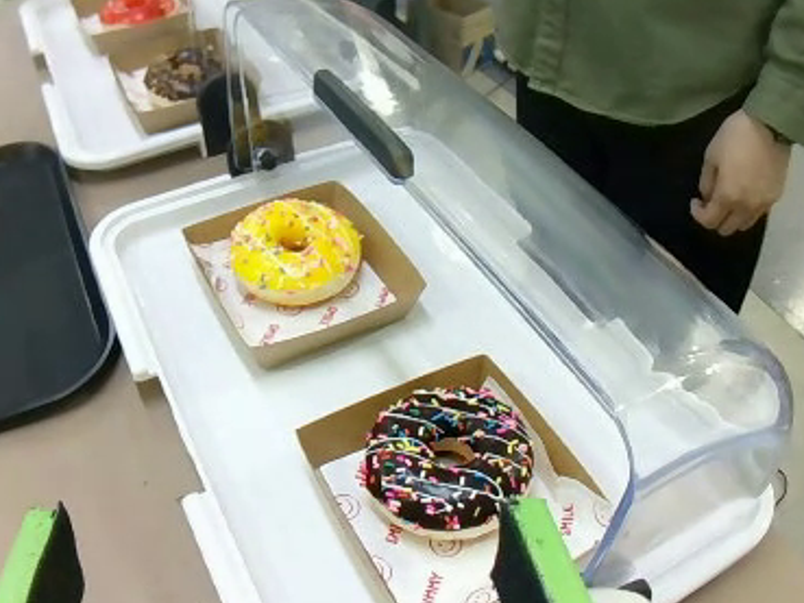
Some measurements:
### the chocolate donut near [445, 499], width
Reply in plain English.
About 9.2 centimetres, judging by the image.

